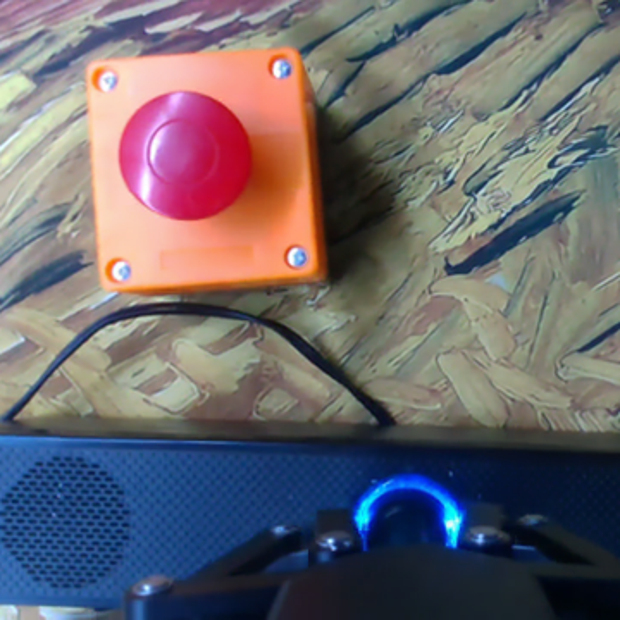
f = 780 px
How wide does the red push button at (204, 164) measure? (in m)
Just about 0.039 m.
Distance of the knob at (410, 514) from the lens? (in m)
0.262 m from the camera.
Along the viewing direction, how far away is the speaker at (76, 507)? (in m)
0.265 m or so.
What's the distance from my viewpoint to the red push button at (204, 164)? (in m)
It's about 0.238 m away.
